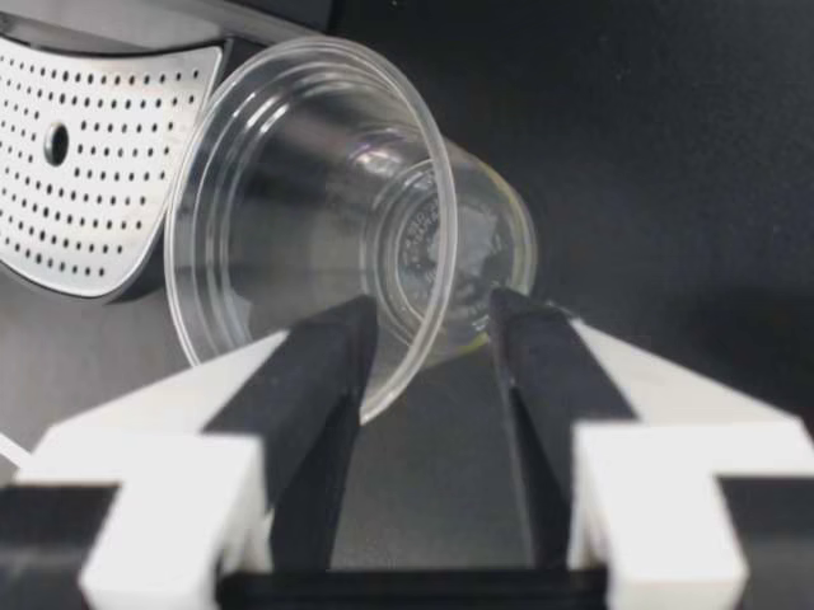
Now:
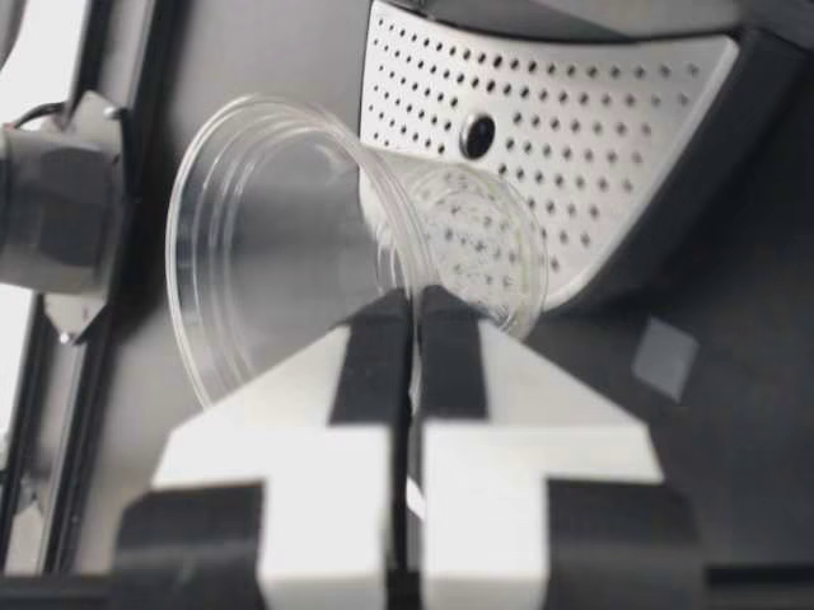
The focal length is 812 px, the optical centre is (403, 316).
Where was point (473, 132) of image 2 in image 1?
[54, 141]
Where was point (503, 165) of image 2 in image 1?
[77, 168]
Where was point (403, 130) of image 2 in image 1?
[1, 144]
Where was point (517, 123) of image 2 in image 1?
[83, 130]
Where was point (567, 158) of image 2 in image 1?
[121, 156]
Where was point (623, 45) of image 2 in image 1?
[150, 56]
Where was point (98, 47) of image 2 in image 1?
out of view
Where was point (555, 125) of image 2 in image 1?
[110, 128]
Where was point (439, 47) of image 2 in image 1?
[21, 66]
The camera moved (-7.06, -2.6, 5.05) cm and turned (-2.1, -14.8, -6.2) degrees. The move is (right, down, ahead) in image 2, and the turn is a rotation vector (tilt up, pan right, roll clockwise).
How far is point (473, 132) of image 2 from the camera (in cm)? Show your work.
Same point in image 1: (54, 141)
Lens distortion: small
Without the rotation = (54, 141) rotated by (2.1, 14.8, 6.2) degrees = (301, 99)
Shift in x = 301 - 473 = -172 px
Pixels from centre = 301 - 403 = -102 px
Depth = (focal length * move right - pixels from centre * move ahead) / shift = (812 * (-7.06) - (-102) * 5.05) / (-172) = (-5732.72 - (-515.1)) / (-172) = -5217.62 / (-172) = 30.3 cm
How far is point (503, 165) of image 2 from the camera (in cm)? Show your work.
Same point in image 1: (77, 168)
Lens distortion: small
Without the rotation = (77, 168) rotated by (2.1, 14.8, 6.2) degrees = (318, 126)
Shift in x = 318 - 503 = -185 px
Pixels from centre = 318 - 403 = -85 px
Depth = (focal length * move right - pixels from centre * move ahead) / shift = (812 * (-7.06) - (-85) * 5.05) / (-185) = (-5732.72 - (-429.25)) / (-185) = -5303.47 / (-185) = 28.7 cm
